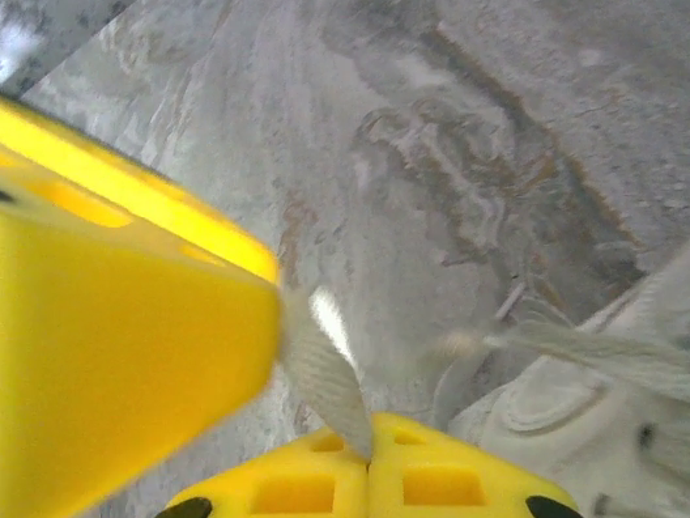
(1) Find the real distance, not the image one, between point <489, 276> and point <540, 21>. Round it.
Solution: ~14 cm
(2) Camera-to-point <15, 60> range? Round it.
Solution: ~49 cm
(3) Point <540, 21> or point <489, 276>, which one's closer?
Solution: Point <489, 276>
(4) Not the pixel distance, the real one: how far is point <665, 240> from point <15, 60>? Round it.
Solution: ~56 cm
